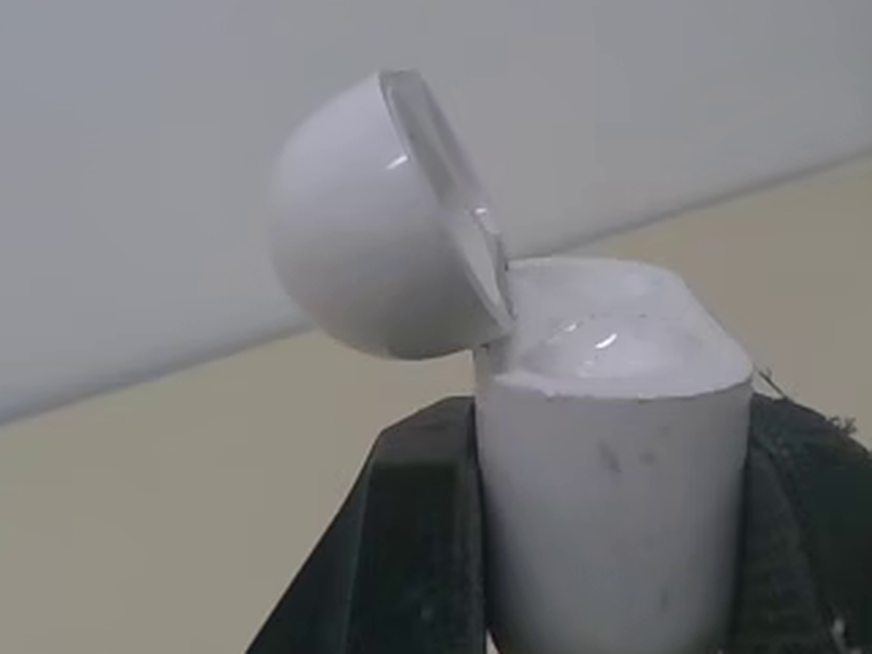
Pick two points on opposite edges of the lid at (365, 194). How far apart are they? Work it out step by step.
Real span ≈ 1.9 cm
Edges: (331, 100), (425, 358)
Apparent span = √((425 - 331)² + (358 - 100)²) = 275 px
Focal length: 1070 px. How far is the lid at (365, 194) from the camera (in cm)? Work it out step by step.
Depth = focal length × real span / apparent span = 1070 × 1.9 / 275 = 7.4 cm
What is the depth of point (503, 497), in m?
0.078
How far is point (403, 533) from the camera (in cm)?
7.1
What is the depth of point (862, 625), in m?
0.064
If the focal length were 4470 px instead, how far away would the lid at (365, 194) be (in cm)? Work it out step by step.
Depth = focal length × real span / apparent span = 4470 × 1.9 / 275 = 30.9 cm
